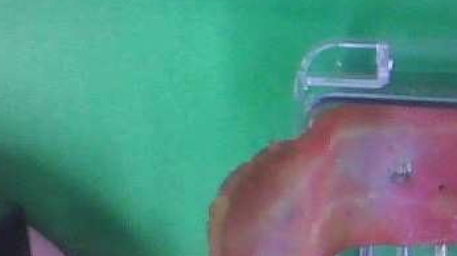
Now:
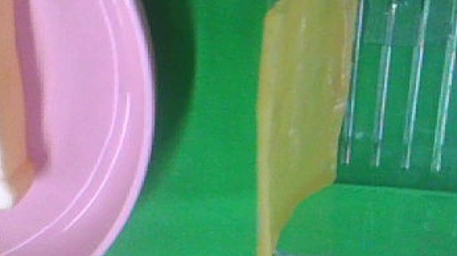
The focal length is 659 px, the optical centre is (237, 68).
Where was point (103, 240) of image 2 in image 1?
out of view
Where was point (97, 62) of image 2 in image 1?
out of view
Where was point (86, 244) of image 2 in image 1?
out of view
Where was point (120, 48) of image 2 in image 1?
out of view
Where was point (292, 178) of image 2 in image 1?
out of view
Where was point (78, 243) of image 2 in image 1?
out of view
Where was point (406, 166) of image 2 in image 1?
out of view
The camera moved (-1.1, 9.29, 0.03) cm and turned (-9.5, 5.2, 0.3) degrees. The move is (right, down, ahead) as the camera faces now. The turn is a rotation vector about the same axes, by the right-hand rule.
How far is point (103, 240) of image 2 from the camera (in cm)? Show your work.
Same point in image 1: out of view, so can't triangulate
Depth by eye ≈ 24.3 cm
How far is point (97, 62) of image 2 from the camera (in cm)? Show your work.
Same point in image 1: out of view, so can't triangulate
Depth by eye ≈ 24.8 cm
